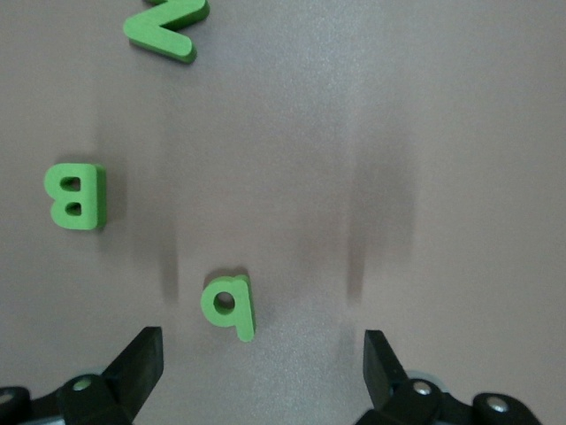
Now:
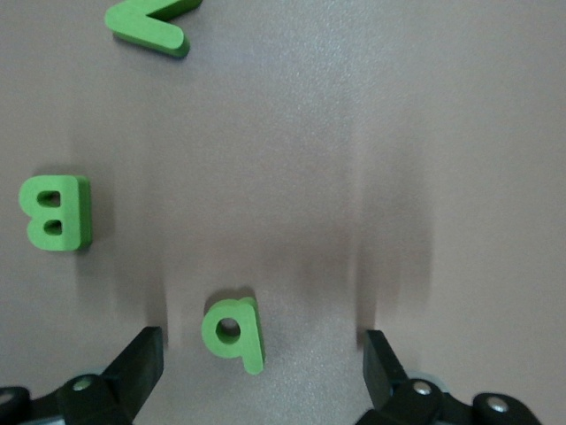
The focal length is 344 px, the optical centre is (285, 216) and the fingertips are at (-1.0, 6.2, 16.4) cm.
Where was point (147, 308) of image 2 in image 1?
[153, 282]
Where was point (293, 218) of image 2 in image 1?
[283, 206]
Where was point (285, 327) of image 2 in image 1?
[274, 301]
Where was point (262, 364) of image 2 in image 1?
[253, 334]
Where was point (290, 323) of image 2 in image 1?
[279, 299]
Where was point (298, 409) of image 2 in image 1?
[283, 374]
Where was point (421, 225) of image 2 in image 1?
[405, 212]
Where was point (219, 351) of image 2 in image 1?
[216, 320]
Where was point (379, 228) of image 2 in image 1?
[366, 216]
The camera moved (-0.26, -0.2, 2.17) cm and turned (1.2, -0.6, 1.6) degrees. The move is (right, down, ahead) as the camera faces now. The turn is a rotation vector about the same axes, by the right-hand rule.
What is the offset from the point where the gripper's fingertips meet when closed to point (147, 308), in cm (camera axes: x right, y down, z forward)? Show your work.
Same point in image 1: (153, 282)
Lens distortion: small
Corrected for the turn = (153, 282) rotated by (-1.2, 0.6, -1.6) degrees = (159, 293)
Shift in y = 293 − 308 = -15 px
Pixels from centre = 293 − 216 = 77 px
Depth = (focal length × move down − pixels from centre × move ahead) / shift = (344 × (-0.2) − 77 × 2.17) / (-15) = (-68.8 − 167.09) / (-15) = -235.89 / (-15) = 15.7 cm
Right of the camera = (x − centre x) × depth / focal length = (147 − 285) × 15.7 / 344 = -6.3 cm
Down from the camera = (y − centre y) × depth / focal length = (308 − 216) × 15.7 / 344 = 4.2 cm
From the fingertips = (right, down, depth) − fingertips = (-6.3, 4.2, 15.7) − (-1.0, 6.2, 16.4) = (-5.3, -2.0, -0.7) cm
If I closed now, would that point be between the fingertips? no
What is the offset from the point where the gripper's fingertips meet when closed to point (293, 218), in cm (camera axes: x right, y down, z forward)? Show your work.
Same point in image 1: (283, 206)
Lens distortion: small
Corrected for the turn = (283, 206) rotated by (-1.2, 0.6, -1.6) degrees = (286, 213)
Shift in x = 286 − 293 = -7 px, too small to triangulate
Estimated depth ≈ 14.9 cm
Right of the camera = (x − centre x) × depth / focal length = (293 − 285) × 14.9 / 344 = 0.3 cm
Down from the camera = (y − centre y) × depth / focal length = (218 − 216) × 14.9 / 344 = 0.1 cm
From the fingertips = (right, down, depth) − fingertips = (0.3, 0.1, 14.9) − (-1.0, 6.2, 16.4) = (1.3, -6.1, -1.5) cm
If I closed now, would that point be between the fingertips? no
